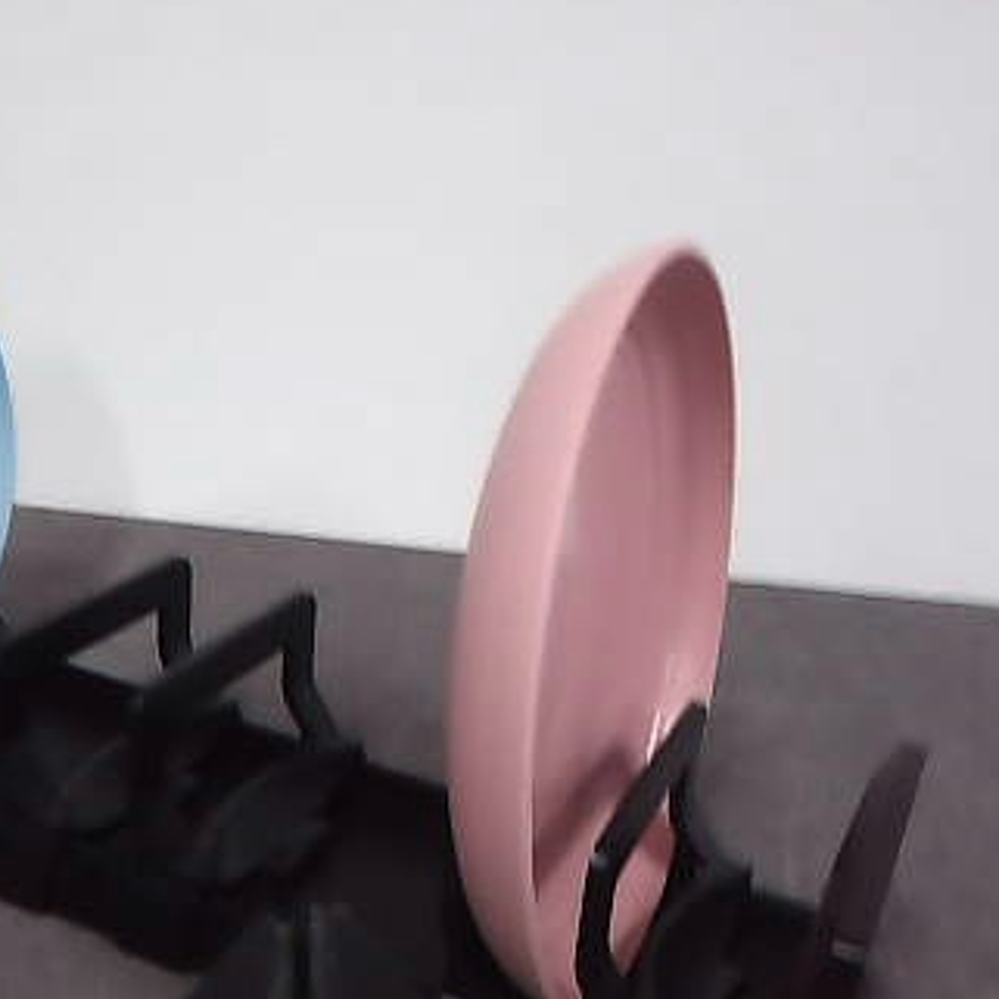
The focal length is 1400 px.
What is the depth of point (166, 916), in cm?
39.3
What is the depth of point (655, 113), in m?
0.663
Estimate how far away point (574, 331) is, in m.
0.308
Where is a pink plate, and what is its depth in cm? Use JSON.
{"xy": [589, 627], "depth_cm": 40.8}
